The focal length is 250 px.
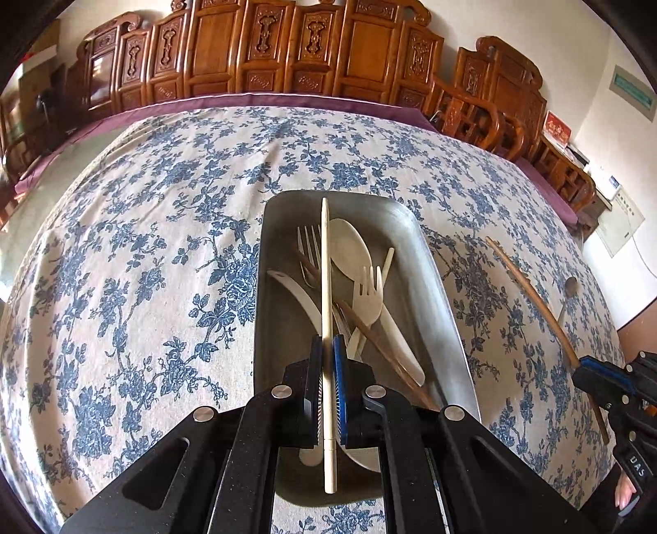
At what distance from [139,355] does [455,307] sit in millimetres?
278

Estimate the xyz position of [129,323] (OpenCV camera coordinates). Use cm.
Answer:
(-16.4, 3.6, 15.9)

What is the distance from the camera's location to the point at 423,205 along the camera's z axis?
0.302 m

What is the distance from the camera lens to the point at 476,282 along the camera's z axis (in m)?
0.241

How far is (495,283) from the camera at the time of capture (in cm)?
24.8

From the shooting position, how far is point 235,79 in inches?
31.59

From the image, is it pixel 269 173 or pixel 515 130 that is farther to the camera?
pixel 515 130

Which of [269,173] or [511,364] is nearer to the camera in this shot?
[511,364]

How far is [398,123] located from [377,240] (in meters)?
0.432

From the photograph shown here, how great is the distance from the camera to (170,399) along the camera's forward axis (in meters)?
0.137

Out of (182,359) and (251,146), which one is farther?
(251,146)

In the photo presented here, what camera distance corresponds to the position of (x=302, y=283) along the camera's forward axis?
0.205 metres

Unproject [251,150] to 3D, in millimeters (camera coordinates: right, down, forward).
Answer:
(-113, -189, 323)

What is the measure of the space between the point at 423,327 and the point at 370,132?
1.307 feet

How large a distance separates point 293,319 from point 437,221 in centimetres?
21.7

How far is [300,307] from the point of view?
0.635 feet

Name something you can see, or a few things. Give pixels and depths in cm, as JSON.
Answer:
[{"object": "pale chopstick", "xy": [325, 267], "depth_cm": 14.9}, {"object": "metal fork", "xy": [310, 247], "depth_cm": 21.4}, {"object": "white spoon", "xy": [349, 247], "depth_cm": 21.4}, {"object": "brown chopstick", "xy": [375, 339], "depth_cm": 17.4}, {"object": "metal tray", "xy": [435, 279], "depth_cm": 16.6}, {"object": "white fork", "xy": [370, 296], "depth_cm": 19.6}]

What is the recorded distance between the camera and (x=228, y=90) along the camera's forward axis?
0.839 m
